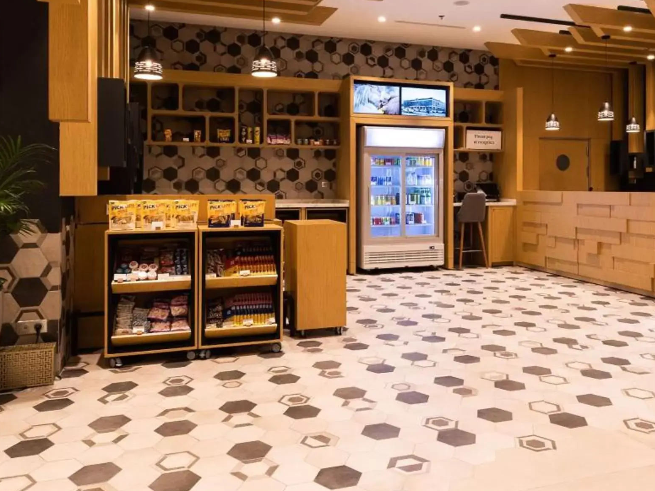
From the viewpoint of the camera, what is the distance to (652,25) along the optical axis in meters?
7.38

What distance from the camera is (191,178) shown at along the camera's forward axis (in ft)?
27.8

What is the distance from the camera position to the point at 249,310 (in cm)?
452

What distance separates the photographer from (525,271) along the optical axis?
834cm

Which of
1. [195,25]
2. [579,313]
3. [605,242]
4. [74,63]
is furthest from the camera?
[195,25]

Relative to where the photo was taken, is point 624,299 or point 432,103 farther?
point 432,103

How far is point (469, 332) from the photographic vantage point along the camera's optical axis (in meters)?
4.91

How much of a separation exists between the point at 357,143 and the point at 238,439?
19.0ft

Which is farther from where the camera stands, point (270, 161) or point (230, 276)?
point (270, 161)

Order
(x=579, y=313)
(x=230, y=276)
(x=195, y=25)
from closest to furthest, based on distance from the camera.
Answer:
(x=230, y=276) → (x=579, y=313) → (x=195, y=25)

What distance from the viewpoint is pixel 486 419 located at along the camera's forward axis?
314cm

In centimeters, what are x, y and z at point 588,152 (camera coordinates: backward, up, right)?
(-1018, 171, 476)

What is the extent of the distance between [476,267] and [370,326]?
4.11 m

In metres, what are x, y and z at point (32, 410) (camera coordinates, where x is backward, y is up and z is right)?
(-3.46, -0.88, -1.59)

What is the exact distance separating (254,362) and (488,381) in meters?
1.61

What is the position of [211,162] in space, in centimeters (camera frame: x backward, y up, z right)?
(-853, 123, -166)

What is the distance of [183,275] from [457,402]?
6.94 feet

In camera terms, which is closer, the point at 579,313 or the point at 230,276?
the point at 230,276

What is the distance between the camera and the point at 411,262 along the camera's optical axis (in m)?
8.44

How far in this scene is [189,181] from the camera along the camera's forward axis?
8.47m

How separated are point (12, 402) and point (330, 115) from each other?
6.28 m

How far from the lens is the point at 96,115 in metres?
4.05

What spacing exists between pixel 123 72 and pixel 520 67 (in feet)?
22.0
